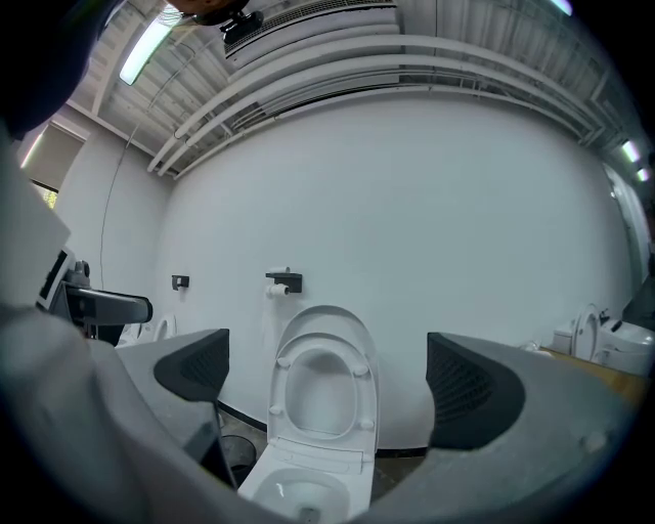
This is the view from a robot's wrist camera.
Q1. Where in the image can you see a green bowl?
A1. I don't see a green bowl.

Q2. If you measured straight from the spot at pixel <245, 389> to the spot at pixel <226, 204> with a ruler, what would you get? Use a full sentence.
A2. The segment joining the spot at pixel <245, 389> and the spot at pixel <226, 204> has a length of 1374 millimeters.

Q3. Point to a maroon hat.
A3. I'd need a view that shows the maroon hat, and this one doesn't.

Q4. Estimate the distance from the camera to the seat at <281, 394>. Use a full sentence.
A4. The estimated depth of the seat at <281, 394> from the camera is 407 millimeters.

